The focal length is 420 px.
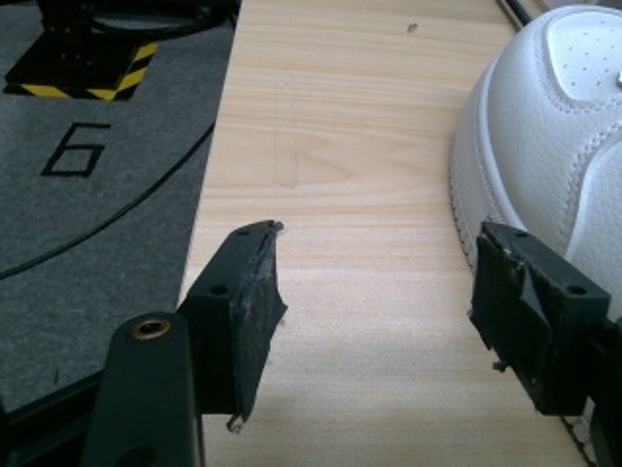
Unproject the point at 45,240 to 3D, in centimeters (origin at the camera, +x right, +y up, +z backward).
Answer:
(-56.9, -1.5, -94.8)

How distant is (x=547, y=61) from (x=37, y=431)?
0.17m

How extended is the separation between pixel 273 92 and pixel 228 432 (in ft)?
0.53

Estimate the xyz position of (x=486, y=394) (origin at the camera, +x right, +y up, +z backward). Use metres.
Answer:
(0.053, -0.048, -0.123)

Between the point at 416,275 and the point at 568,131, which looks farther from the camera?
the point at 416,275

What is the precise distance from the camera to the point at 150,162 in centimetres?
111.3

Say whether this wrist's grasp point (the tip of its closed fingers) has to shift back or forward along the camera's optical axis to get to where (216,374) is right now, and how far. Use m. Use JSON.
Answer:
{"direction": "back", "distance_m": 0.037}

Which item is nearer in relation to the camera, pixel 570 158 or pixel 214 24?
pixel 570 158

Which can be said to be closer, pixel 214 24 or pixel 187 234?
pixel 187 234

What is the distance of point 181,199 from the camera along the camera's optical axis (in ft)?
3.41

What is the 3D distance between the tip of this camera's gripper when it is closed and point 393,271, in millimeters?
39

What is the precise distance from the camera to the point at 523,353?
0.251ft

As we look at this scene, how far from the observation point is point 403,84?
0.23 m

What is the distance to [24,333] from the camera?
819mm

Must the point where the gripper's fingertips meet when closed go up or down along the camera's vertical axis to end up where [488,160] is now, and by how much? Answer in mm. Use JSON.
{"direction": "up", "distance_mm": 34}

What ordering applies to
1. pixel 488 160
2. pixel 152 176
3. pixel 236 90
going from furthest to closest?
pixel 152 176, pixel 236 90, pixel 488 160

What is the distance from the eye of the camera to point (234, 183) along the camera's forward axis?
172 millimetres

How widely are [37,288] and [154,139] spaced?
485 millimetres

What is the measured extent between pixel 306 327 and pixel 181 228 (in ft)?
2.95

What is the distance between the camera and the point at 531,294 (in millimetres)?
76

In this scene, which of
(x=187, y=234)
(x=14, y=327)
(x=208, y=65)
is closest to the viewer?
(x=14, y=327)

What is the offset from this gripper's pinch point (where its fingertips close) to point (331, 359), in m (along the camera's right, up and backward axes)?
(-0.012, -0.030, -0.015)

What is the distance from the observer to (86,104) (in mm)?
1251

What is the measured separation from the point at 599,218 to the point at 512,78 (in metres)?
0.07

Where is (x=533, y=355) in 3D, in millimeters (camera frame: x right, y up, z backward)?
(40, -22, -73)

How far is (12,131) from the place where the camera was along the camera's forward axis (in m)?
1.17

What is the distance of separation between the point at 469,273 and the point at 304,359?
0.07 metres
